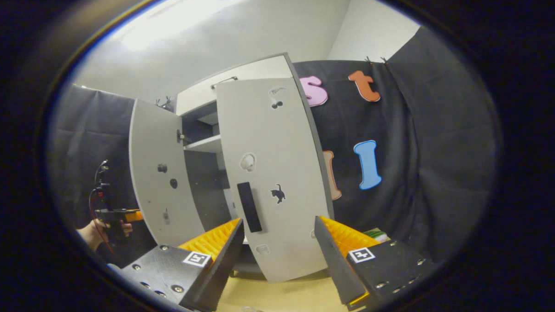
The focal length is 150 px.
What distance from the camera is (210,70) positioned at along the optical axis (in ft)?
5.82

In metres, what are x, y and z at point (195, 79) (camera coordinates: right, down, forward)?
(-1.336, -1.435, 1.846)

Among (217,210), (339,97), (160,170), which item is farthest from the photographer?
(339,97)

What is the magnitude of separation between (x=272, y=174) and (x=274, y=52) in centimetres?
227.3

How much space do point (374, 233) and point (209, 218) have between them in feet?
2.78

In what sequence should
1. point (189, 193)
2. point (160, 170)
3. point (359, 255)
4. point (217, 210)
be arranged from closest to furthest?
point (359, 255) → point (160, 170) → point (189, 193) → point (217, 210)

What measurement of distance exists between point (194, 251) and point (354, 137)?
0.88 meters

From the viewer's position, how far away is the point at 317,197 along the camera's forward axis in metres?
0.42

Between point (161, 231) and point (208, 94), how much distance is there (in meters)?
0.57

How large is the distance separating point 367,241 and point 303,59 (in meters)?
2.75

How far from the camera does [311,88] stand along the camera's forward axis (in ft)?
2.59

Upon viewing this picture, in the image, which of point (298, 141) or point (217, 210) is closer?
point (298, 141)

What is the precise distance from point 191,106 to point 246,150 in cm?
36.0

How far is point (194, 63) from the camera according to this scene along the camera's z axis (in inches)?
58.71

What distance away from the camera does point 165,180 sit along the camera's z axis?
14.39 inches

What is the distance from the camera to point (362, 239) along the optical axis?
0.291 feet

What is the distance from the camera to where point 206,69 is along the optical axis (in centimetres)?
171.0

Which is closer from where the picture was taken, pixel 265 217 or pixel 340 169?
pixel 265 217

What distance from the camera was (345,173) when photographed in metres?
0.78

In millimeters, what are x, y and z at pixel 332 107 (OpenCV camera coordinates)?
(322, -324, 784)

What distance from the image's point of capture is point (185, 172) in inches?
18.79

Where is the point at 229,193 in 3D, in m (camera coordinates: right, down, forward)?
(-0.269, 0.242, 0.775)

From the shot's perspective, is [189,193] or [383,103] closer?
[189,193]
